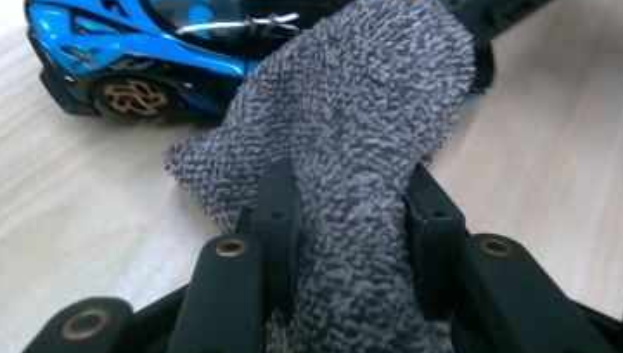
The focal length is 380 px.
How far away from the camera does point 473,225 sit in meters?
0.140

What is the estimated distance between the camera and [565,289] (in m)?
0.138

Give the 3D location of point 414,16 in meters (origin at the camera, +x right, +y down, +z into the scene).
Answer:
(0.024, -0.037, 0.085)

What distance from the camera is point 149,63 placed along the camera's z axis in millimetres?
105

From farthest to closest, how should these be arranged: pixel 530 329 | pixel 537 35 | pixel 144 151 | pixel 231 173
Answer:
pixel 537 35 > pixel 144 151 > pixel 231 173 > pixel 530 329

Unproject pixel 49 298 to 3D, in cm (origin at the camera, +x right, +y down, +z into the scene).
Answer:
(-7.2, 3.3, 10.2)

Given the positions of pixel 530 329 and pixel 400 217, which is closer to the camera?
pixel 530 329

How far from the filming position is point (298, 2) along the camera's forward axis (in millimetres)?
116

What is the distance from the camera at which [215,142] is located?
9.5cm

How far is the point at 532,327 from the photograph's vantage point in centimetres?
5.0

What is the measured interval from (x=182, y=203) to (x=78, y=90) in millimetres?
45

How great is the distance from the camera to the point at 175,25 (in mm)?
108

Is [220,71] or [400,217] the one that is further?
[220,71]

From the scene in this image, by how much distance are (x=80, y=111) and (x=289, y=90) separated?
71mm

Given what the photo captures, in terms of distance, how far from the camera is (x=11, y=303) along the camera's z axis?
10.0 centimetres

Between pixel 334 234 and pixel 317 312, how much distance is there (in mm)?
15

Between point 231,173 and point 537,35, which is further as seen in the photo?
point 537,35

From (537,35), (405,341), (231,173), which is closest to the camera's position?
(405,341)

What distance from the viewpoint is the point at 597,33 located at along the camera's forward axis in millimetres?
207

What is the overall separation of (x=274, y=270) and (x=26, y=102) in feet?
0.360

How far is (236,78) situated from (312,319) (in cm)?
6.6

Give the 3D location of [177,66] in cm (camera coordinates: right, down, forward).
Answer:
(-3.9, -3.2, 10.8)

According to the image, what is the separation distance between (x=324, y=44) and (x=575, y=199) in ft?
0.435
